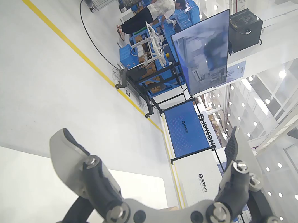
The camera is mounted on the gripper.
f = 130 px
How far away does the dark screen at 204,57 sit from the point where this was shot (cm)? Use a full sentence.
Seen from the camera, the dark screen at 204,57 lies at a depth of 214.5 cm.

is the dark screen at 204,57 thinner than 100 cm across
Yes.

